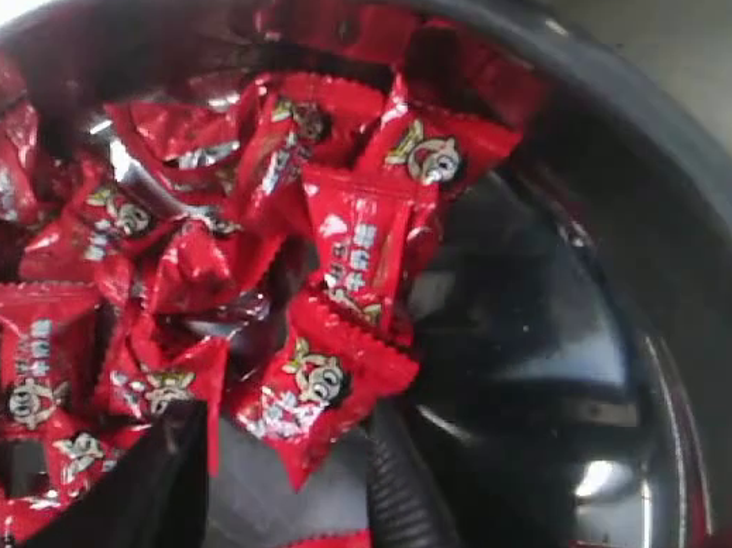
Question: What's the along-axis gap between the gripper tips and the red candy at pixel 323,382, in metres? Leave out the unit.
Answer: 0.020

